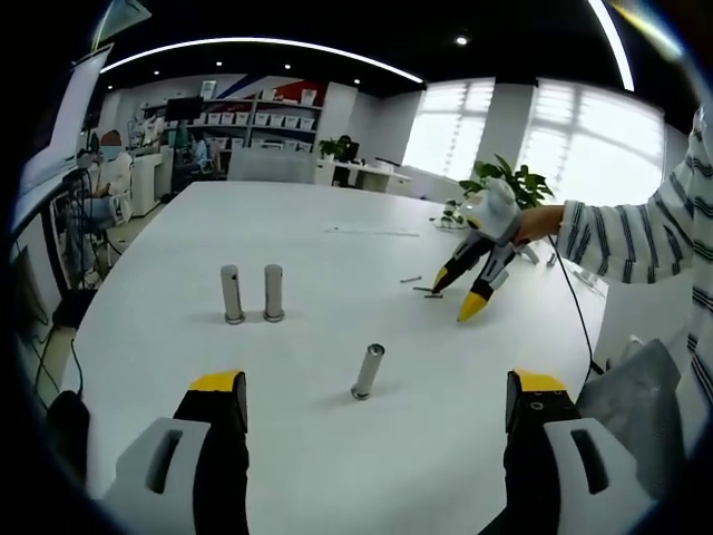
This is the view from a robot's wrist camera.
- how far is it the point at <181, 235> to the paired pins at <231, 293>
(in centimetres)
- About 29.2cm, straight-line.
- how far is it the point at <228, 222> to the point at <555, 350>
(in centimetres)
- About 72.2cm, straight-line.
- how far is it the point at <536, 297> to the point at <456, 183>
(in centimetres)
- About 294.0cm, straight-line.
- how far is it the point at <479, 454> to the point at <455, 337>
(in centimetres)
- About 17.2cm, straight-line.
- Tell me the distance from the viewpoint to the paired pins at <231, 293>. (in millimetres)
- Depth: 214mm.
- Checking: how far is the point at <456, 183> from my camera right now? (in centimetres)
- Approximately 302.5cm.
